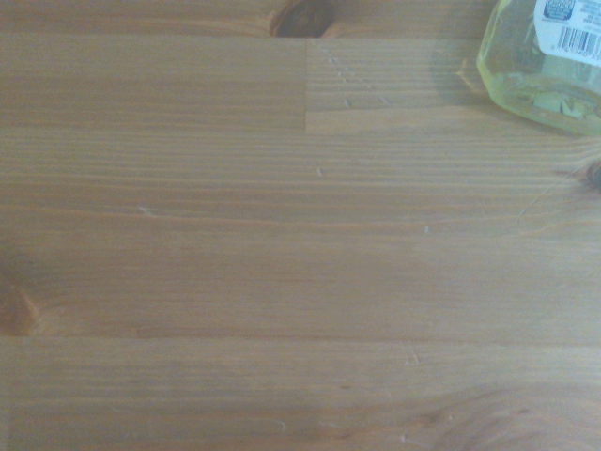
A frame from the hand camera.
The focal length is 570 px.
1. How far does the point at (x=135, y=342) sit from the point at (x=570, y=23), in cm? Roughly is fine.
26 centimetres
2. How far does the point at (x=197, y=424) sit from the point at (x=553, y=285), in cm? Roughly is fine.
19 centimetres
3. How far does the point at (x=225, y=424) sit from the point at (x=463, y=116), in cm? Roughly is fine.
20 centimetres
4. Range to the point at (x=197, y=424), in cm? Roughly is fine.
29 centimetres
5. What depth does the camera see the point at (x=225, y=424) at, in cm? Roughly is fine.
29 centimetres
